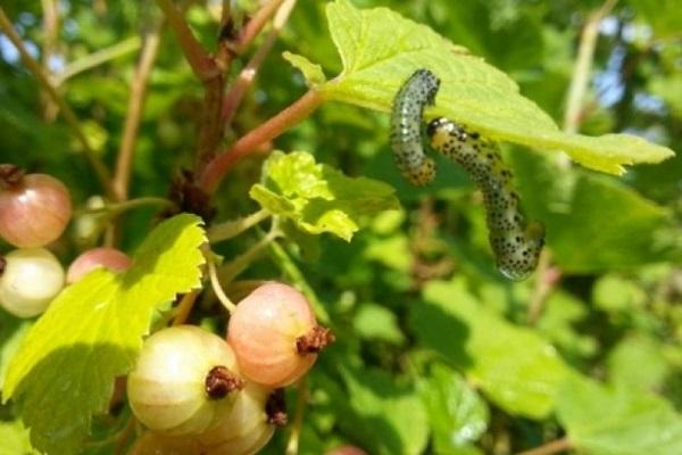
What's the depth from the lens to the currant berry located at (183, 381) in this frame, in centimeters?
14.3 centimeters
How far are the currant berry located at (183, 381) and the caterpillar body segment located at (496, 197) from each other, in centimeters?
3.9 centimeters
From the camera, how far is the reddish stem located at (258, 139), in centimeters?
15.4 centimeters
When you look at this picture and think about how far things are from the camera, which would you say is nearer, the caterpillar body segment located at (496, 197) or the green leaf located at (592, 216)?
the caterpillar body segment
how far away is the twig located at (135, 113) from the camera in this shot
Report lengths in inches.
8.7 inches
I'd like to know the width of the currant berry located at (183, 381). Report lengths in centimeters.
1.0 centimeters
